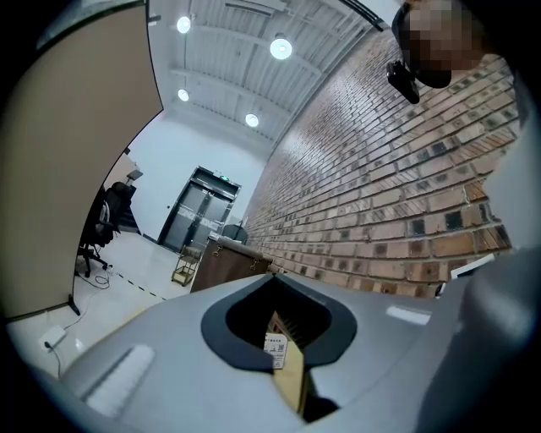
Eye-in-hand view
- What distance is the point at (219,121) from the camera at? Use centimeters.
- 483.3 centimeters
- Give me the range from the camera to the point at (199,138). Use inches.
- 174.4 inches
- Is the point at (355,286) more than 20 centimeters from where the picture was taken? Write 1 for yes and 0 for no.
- 1
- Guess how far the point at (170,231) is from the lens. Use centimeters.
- 373.5 centimeters
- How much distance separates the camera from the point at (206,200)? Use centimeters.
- 439.9 centimeters
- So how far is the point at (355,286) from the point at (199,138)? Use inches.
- 245.6 inches
